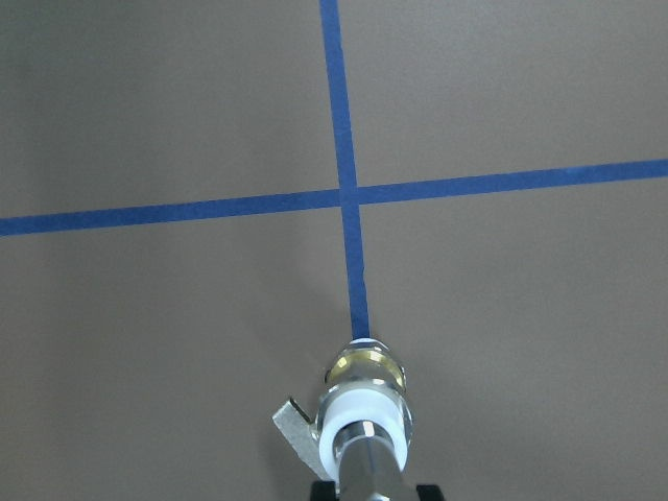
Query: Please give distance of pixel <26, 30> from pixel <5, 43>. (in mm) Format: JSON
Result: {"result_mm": 14}
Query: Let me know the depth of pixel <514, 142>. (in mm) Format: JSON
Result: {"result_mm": 268}
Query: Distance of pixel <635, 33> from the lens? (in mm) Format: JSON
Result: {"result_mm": 265}
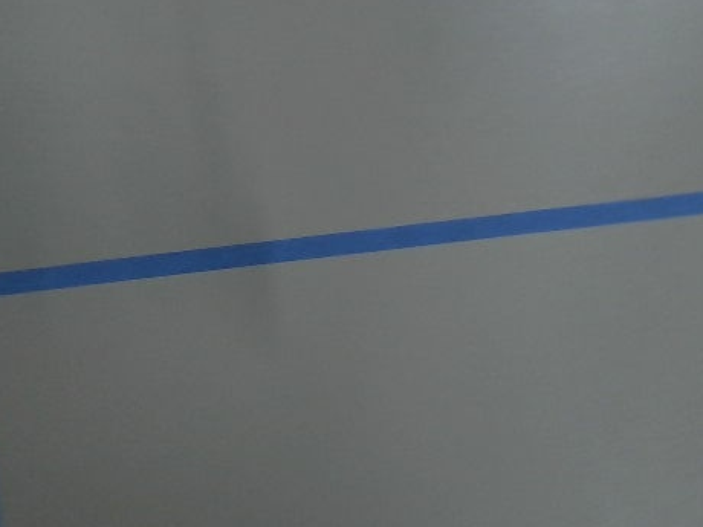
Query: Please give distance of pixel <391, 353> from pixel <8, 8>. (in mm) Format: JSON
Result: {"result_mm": 228}
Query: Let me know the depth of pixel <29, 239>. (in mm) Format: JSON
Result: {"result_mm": 315}
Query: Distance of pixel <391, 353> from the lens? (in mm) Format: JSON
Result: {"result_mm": 311}
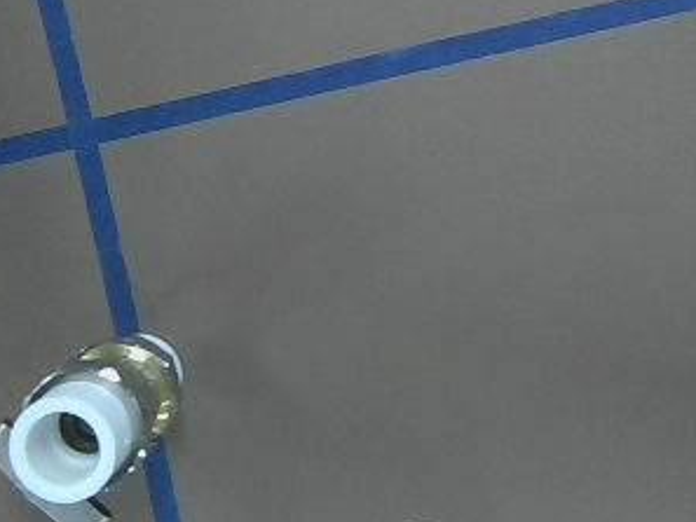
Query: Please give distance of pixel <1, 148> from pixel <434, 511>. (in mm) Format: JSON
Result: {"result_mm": 218}
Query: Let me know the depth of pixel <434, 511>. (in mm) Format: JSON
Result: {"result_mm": 426}
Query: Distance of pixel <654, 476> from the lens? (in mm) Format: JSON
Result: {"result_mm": 418}
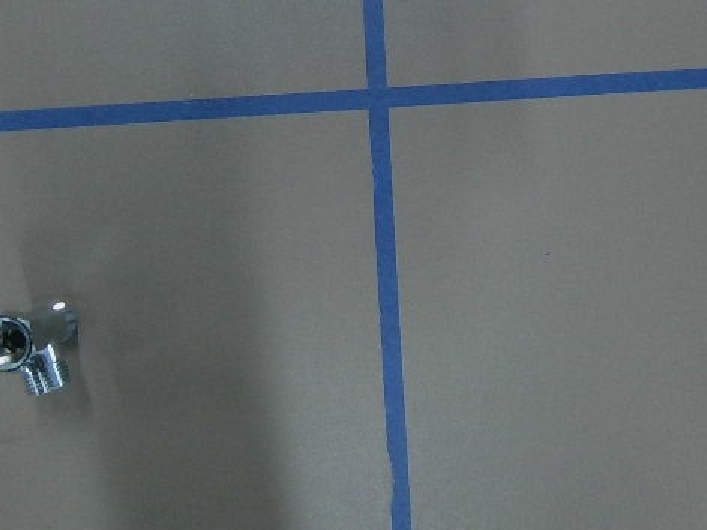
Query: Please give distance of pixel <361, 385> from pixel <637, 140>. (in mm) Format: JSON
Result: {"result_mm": 188}
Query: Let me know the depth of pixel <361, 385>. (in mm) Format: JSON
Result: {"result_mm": 359}
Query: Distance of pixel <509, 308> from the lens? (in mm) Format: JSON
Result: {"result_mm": 357}
